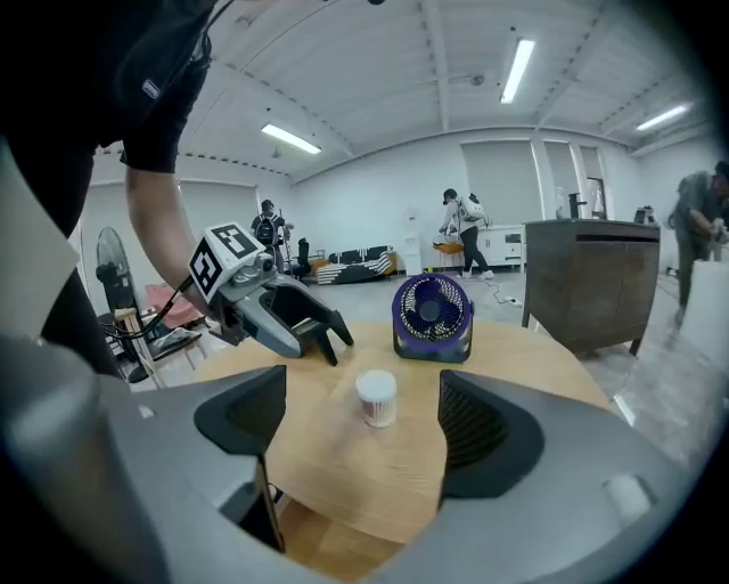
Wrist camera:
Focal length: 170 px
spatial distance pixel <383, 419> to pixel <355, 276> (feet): 10
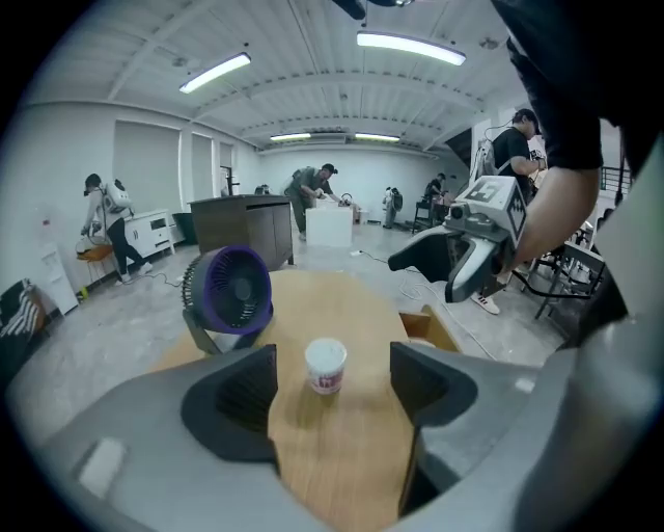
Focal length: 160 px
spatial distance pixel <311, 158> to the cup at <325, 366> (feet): 19
